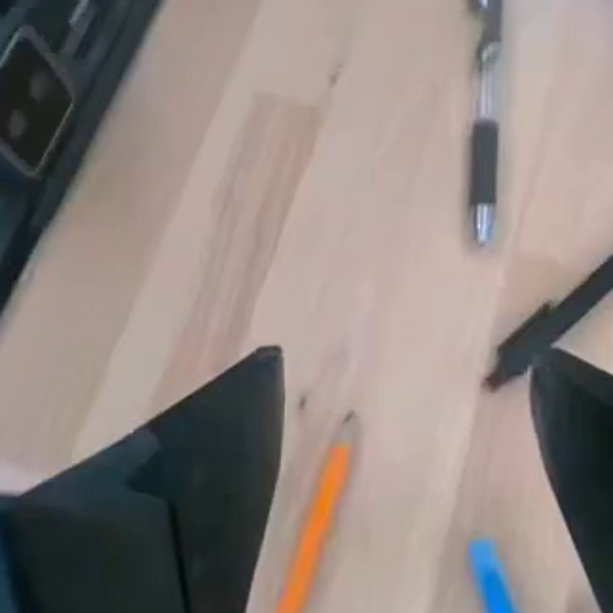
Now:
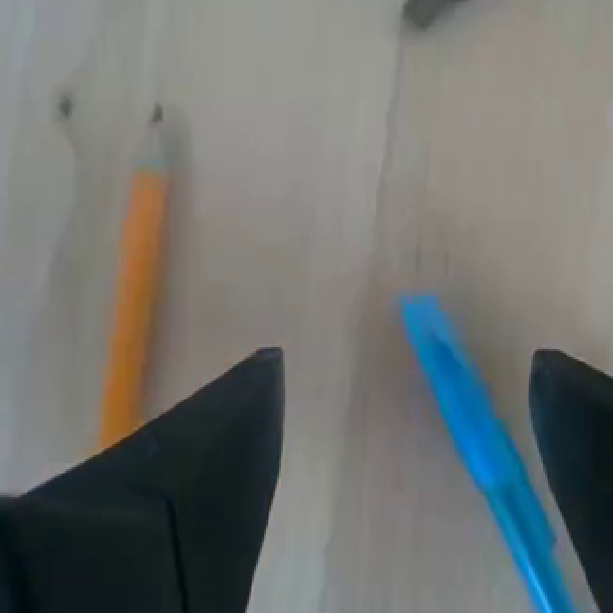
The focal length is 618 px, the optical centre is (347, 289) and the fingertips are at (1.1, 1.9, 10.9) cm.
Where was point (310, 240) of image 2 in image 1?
[421, 495]
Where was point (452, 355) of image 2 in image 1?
[497, 581]
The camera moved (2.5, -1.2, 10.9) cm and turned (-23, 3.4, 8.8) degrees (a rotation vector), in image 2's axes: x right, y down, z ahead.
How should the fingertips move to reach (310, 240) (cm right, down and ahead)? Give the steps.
Same point in image 1: (421, 495)
Lens distortion: small
Without the rotation = (421, 495) rotated by (23, -3.4, -8.8) degrees = (392, 230)
Disparity in x = 392 - 310 = 82 px
Pixels from centre = 392 - 347 = 45 px
Depth = (focal length * move right - pixels from centre * move ahead) / disparity = (618 * 2.5 - 45 * 10.9) / 82 = (1545 - 490.5) / 82 = 1054.5 / 82 = 12.9 cm
Right of the camera = (x - centre x) * depth / focal length = (310 - 347) * 12.9 / 618 = -0.8 cm
Down from the camera = (y - centre y) * depth / focal length = (240 - 289) * 12.9 / 618 = -1.0 cm
Offset = (right, down, depth) - fingertips = (-0.8, -1.0, 12.9) - (1.1, 1.9, 10.9) = (-1.9, -2.9, 2.0) cm
Would the fingertips close on that exact spot? no
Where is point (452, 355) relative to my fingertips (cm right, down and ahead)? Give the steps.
Same point in image 1: (497, 581)
Lens distortion: small
Without the rotation = (497, 581) rotated by (23, -3.4, -8.8) degrees = (467, 292)
Disparity in y = 292 - 355 = -63 px
Pixels from centre = 292 - 289 = 3 px
Depth = (focal length * move down - pixels from centre * move ahead) / disparity = (618 * (-1.2) - 3 * 10.9) / (-63) = (-741.6 - 32.7) / (-63) = -774.3 / (-63) = 12.3 cm
Right of the camera = (x - centre x) * depth / focal length = (452 - 347) * 12.3 / 618 = 2.1 cm
Down from the camera = (y - centre y) * depth / focal length = (355 - 289) * 12.3 / 618 = 1.3 cm
Offset = (right, down, depth) - fingertips = (2.1, 1.3, 12.3) - (1.1, 1.9, 10.9) = (1.0, -0.6, 1.4) cm
Would the fingertips close on that exact spot? maybe
